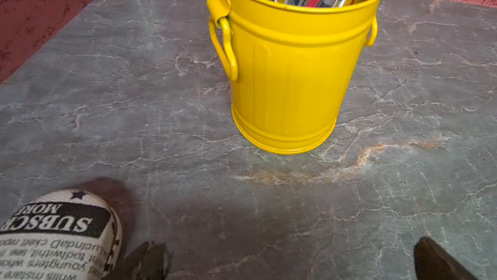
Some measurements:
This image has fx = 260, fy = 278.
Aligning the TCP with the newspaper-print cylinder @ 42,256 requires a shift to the left.
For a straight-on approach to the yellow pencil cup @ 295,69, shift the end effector 0 centimetres right and 4 centimetres up.
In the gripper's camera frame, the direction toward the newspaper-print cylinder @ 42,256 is down.
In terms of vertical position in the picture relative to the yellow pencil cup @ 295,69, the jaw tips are further down.
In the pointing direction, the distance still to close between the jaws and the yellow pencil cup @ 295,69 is 7 centimetres.
